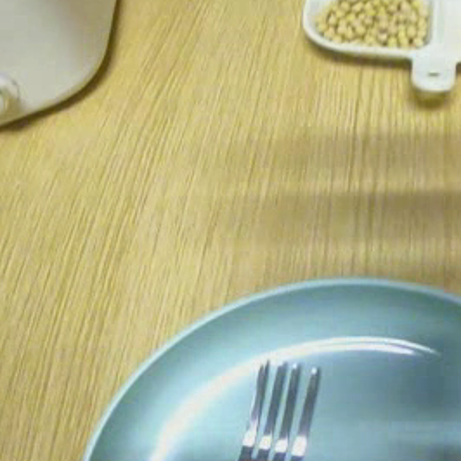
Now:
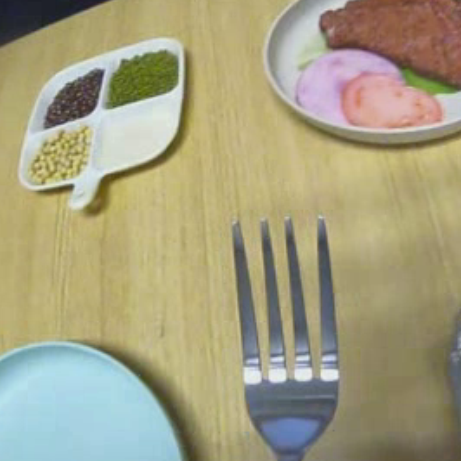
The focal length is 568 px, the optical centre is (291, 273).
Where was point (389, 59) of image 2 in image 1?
out of view
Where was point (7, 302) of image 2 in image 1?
[251, 198]
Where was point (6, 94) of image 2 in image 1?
out of view
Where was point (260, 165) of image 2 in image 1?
out of view
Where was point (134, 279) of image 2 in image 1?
out of view
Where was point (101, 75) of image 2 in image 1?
out of view
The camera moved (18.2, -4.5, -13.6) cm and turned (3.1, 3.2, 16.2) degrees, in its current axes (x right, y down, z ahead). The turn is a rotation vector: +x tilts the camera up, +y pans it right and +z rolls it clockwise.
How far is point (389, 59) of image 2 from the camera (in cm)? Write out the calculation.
In image 1: out of view, so can't triangulate
Depth ≈ 38.9 cm
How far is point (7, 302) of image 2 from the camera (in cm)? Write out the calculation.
In image 1: (251, 198)
Lens distortion: too large to triangulate
Depth ≈ 41.2 cm
